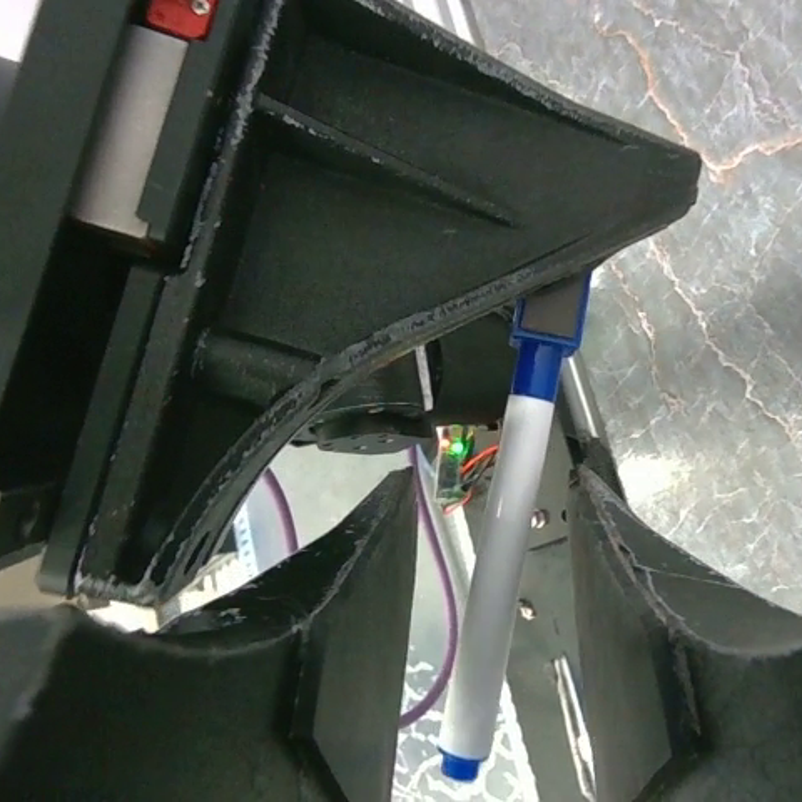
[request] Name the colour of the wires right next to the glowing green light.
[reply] Red
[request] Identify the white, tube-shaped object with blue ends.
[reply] It looks like a marker with a blue cap.
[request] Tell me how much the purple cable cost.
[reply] The photo can't show what the purple cable cost.
[request] what depth is the pen at pixel (505, 553) at
Use centimetres.
[reply] 13.5
